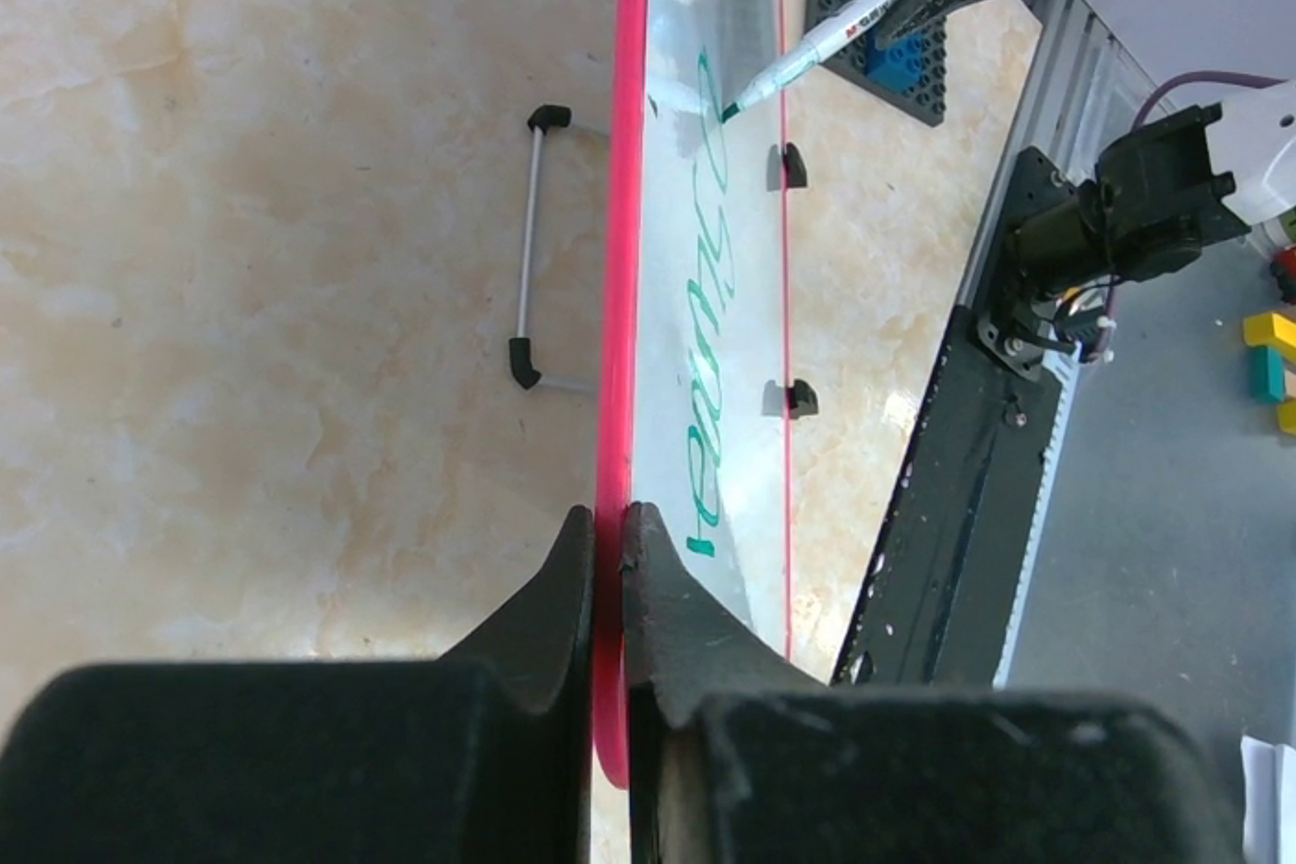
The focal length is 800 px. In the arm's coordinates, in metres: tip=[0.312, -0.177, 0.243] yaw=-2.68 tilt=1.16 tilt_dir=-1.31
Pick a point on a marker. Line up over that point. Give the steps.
Marker: pixel (789, 71)
Where the gripper would land: (390, 581)
Offset right in the image ≈ 0.082 m
Offset up in the image ≈ 0.158 m
Image right, in the arm's axes = (cos(yaw), sin(yaw)) = (cos(-2.68), sin(-2.68)) = (-0.895, -0.445)
Image up, in the arm's axes = (-sin(yaw), cos(yaw)) = (0.445, -0.895)
Move = offset right × image right + offset up × image up = 0.082 × (-0.895, -0.445) + 0.158 × (0.445, -0.895) = (-0.003, -0.178) m
New position = tip + move = (0.312, -0.177) + (-0.003, -0.178) = (0.309, -0.355) m
Distance to move = √((-0.003)² + (-0.178)²) = 0.178 m
Lined up before moving (within 0.02 m)? 0.178 ≥ 0.02, so no
